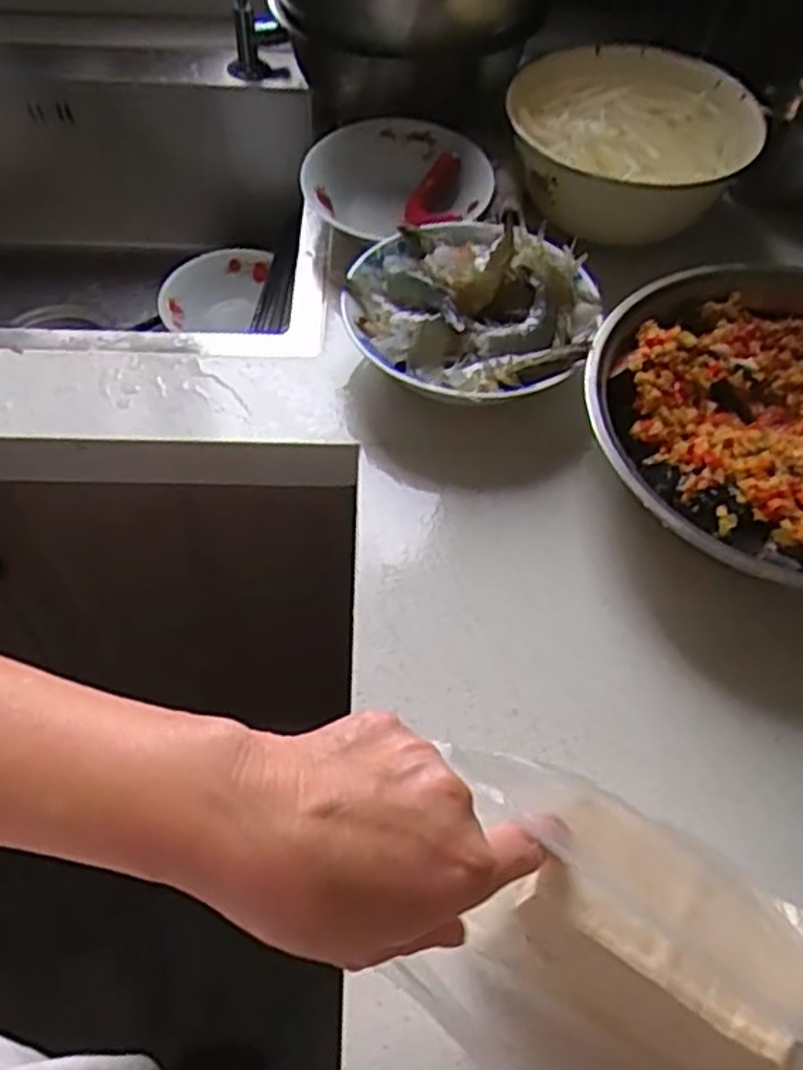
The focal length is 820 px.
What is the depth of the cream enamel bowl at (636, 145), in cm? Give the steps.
Edges: (513, 140), (766, 140)
Actual span ~ 21.1 cm
Apparent span = 766 - 513 = 253 px
Distance from the camera = focal length * actual span / apparent span = 820 * 21.1 / 253 = 68.4 cm
